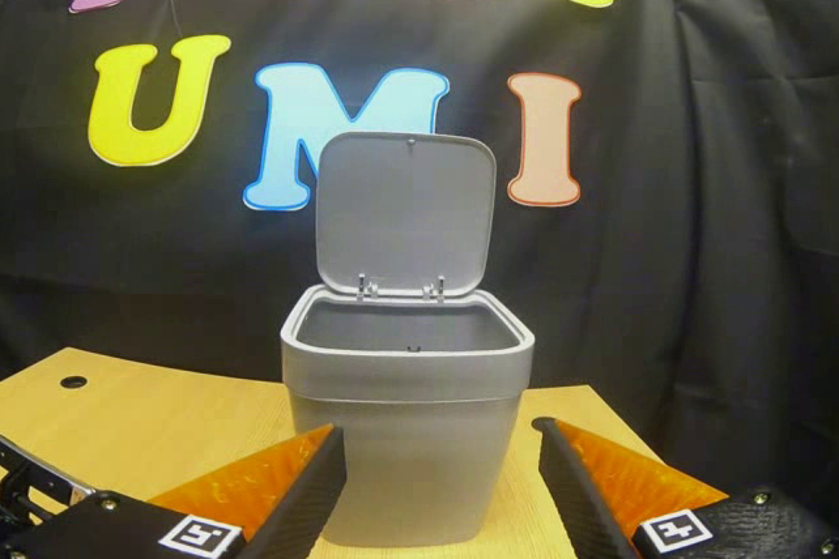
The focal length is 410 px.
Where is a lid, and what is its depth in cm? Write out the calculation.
Location: (405, 184)
Endpoints: (317, 210), (490, 218)
Size in the image = √((490 − 317)² + (218 − 210)²) = 173 px
Actual size ≈ 19.3 cm
Depth = focal length × actual size ÷ size in the image = 410 × 19.3 ÷ 173 = 45.7 cm
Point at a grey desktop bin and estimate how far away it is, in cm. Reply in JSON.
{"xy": [434, 393], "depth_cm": 27.7}
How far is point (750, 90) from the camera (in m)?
0.66
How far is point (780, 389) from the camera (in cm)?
59.9
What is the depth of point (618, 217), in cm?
83.4
